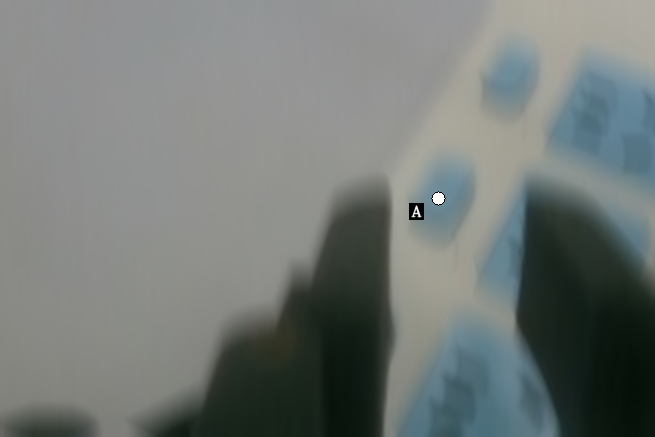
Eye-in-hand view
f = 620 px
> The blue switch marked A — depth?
15.9cm
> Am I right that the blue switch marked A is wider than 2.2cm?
no
